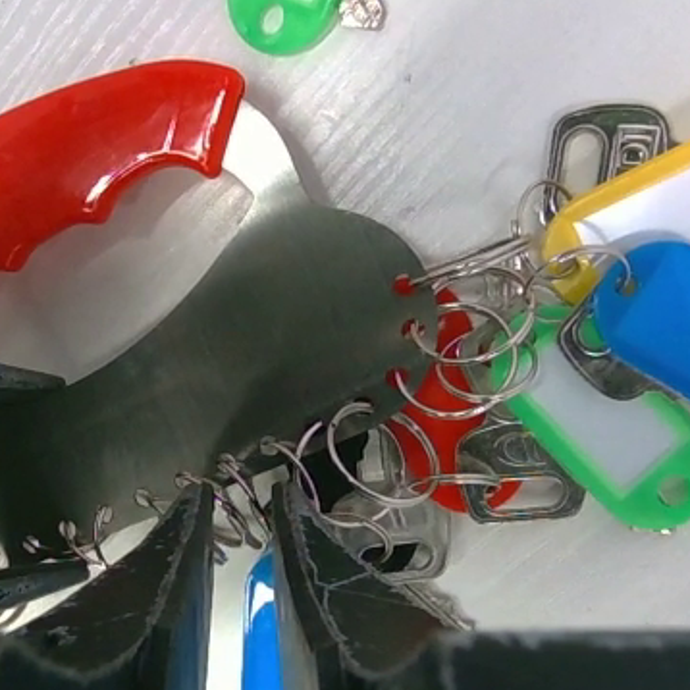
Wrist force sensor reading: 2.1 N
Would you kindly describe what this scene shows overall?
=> A flat, dark grey metal piece with a grip at the upper left lies on a pale surface, with many metal rings looped through holes along its edge. Colourful plastic tags and silvery metal clips are gathered around the rings, mostly on the right. Dark, worn gripper parts are visible along the bottom of the view.
How far the fingers are from the blue tag near x=257, y=650? Use mm. Roughly is fine. Spell it out.
=> Forty-four millimetres.
The red tag near x=455, y=438 left of the gripper?
=> No.
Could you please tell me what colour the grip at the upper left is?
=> The grip is bright red.
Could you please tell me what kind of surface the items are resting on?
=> A pale, lightly textured surface
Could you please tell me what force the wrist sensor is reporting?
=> 2.1 N
